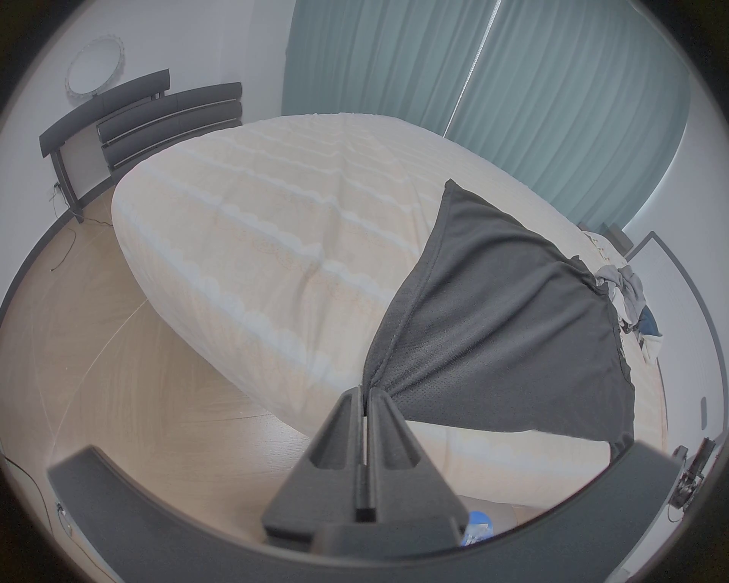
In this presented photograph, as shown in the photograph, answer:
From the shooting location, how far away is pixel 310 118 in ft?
1.553

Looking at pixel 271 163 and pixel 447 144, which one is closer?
pixel 271 163

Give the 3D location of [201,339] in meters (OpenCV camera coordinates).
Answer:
(-0.145, 0.043, 0.143)

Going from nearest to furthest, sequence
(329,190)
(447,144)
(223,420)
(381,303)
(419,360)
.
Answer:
(419,360), (381,303), (329,190), (223,420), (447,144)

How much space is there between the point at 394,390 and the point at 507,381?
10.4 cm

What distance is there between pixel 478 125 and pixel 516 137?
11.32 inches

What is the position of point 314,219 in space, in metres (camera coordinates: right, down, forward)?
(-0.052, -0.075, 0.195)

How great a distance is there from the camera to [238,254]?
0.498ft

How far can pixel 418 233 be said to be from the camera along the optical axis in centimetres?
22.3

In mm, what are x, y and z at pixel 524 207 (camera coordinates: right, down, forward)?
(514, -268, 493)

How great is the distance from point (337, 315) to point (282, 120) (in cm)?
59.0

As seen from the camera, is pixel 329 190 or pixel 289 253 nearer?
pixel 289 253

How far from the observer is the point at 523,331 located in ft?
0.531

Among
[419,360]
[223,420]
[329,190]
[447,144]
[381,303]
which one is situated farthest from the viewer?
[447,144]

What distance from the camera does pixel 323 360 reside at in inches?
4.96

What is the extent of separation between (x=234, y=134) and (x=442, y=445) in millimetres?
583

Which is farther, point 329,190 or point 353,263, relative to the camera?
point 329,190

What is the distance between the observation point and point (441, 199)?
297mm

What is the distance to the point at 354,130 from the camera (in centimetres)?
47.4

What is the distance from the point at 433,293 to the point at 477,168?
0.751m

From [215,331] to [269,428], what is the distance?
1.369 feet

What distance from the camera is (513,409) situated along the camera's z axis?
12.0 centimetres

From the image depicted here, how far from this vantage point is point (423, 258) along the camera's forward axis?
0.649 ft
